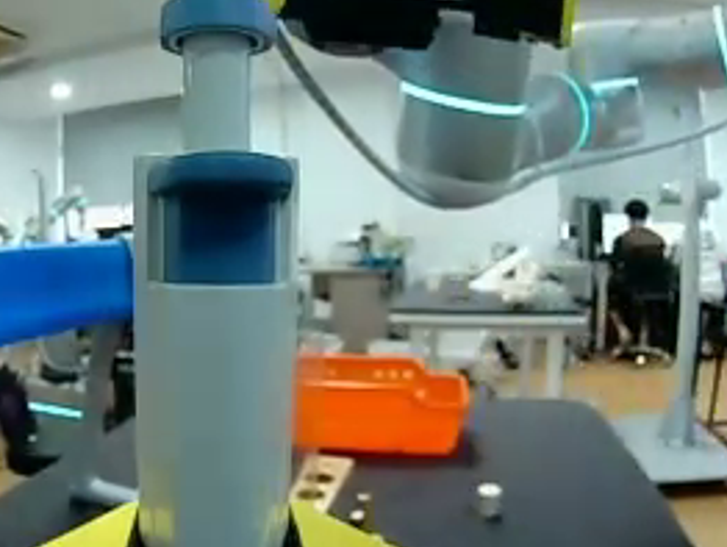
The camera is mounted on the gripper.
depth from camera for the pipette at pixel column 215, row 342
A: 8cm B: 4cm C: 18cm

A

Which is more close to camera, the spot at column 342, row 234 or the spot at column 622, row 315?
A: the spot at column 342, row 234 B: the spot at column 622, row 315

B

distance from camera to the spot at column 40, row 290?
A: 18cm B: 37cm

B

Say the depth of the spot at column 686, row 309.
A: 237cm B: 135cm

A

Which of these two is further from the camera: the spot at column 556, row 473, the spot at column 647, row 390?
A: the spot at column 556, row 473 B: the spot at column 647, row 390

B

